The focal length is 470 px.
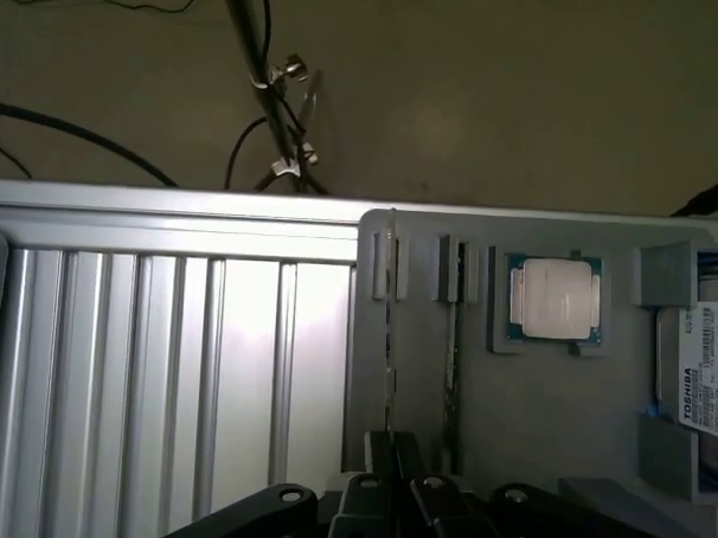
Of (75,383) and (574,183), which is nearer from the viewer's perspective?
(75,383)

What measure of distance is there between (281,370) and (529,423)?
136 millimetres

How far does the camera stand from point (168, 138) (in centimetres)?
110.5

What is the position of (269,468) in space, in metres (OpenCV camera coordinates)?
(-0.049, 0.108, 0.251)

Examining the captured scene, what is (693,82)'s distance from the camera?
121.6 cm

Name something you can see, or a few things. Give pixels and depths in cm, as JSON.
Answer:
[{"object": "drive", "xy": [704, 377], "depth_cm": 21.2}, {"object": "square shiny chip", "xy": [552, 299], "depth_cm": 24.1}, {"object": "grey holder", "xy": [543, 420], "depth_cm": 24.8}, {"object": "ram", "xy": [452, 350], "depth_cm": 24.4}]

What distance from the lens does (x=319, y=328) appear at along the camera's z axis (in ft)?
0.85

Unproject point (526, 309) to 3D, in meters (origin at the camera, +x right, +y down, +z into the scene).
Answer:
(0.086, 0.021, 0.240)

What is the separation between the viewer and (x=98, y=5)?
112.9 centimetres

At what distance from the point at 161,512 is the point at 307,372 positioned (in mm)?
107

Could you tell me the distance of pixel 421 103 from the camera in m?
1.17

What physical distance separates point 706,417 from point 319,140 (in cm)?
103.5

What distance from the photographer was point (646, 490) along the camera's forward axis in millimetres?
248

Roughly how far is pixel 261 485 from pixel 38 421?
4.85 inches

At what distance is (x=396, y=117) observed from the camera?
1158 millimetres

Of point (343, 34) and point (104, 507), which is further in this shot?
point (343, 34)

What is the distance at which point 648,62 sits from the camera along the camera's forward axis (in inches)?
47.83
